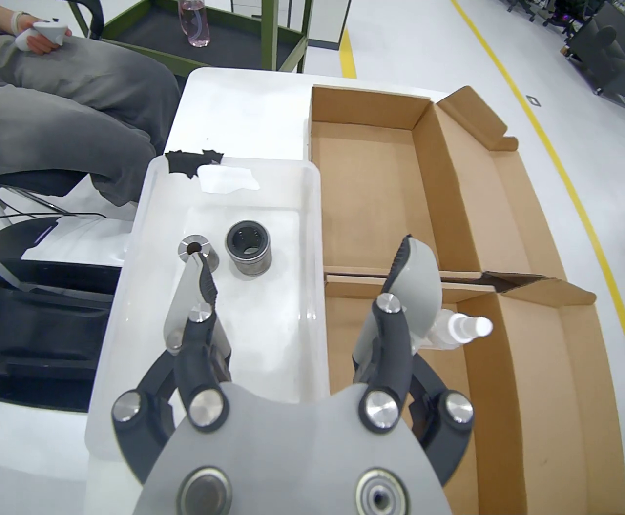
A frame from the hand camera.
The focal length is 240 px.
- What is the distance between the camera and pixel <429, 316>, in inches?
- 4 in
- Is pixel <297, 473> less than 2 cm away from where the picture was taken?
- No
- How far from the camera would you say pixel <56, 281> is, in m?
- 0.57 m
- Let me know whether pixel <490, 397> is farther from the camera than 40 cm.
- No
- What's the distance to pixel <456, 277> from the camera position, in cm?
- 28 cm
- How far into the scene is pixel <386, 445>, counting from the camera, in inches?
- 2 in
